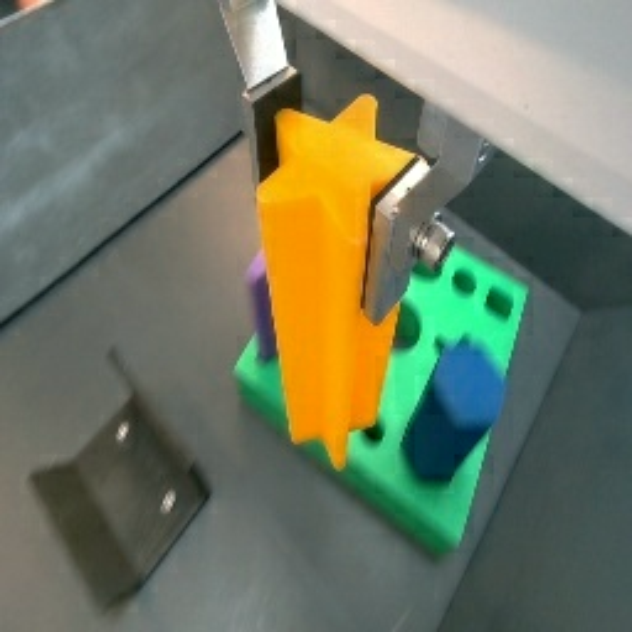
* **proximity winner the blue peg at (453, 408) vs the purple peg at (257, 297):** blue peg
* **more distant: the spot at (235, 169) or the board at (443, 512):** spot at (235, 169)
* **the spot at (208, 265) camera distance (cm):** 49.0
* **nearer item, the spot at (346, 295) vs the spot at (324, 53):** spot at (346, 295)
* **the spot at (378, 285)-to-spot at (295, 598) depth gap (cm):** 21.4
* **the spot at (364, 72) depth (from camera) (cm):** 51.9
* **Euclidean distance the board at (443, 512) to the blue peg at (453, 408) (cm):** 10.8
